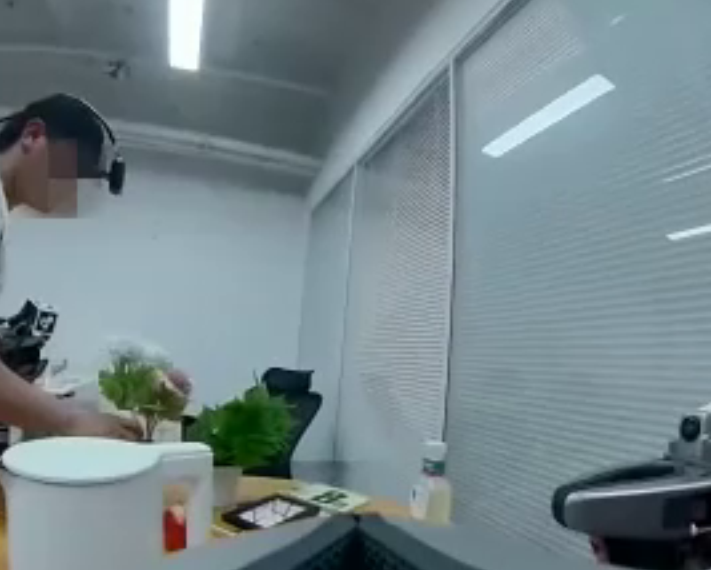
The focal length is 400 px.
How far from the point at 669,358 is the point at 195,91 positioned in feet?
13.389

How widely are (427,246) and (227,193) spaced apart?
2.634 m

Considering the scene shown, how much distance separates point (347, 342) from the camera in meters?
2.413

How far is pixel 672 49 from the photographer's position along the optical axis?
2.426 feet

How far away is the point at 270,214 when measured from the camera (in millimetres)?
3814

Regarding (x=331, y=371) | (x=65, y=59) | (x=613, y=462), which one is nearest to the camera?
(x=613, y=462)

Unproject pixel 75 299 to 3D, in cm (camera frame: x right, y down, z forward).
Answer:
(-240.6, 9.4, 306.0)

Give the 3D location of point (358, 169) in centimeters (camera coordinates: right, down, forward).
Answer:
(1.8, -78.6, 268.7)

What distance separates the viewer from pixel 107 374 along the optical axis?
2.330 ft

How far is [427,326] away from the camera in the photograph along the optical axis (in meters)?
1.602

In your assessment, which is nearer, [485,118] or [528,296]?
[528,296]

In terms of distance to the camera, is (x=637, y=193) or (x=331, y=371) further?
(x=331, y=371)

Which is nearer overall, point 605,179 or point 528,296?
point 605,179

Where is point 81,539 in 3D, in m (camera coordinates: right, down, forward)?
(-0.211, 0.191, 0.237)

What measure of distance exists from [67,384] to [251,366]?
1.638m

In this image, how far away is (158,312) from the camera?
3.299 metres

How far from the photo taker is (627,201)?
847mm

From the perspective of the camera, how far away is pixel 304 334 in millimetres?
3369

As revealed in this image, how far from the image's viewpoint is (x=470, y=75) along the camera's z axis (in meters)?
1.554

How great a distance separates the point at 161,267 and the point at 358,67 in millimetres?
2361

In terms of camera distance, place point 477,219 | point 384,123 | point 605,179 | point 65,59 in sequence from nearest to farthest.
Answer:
point 605,179, point 477,219, point 384,123, point 65,59

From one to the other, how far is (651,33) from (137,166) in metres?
3.865

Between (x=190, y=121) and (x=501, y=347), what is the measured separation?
3.514 meters
